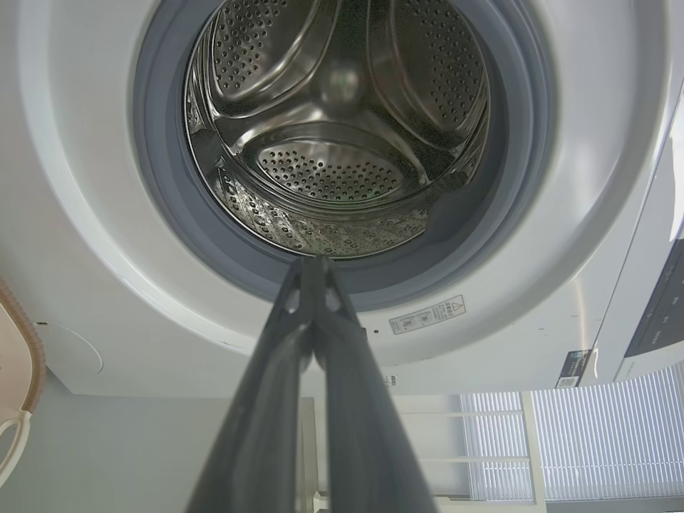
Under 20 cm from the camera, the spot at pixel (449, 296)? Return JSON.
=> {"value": false}
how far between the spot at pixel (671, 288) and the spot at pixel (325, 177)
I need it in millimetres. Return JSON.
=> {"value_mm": 549}
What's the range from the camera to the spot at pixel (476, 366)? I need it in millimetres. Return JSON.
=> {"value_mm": 415}
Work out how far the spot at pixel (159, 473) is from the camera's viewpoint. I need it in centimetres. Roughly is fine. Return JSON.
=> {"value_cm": 73}
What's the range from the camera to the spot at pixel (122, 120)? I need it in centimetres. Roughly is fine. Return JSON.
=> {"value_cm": 29}
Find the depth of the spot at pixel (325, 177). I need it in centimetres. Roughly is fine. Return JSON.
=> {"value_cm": 72}
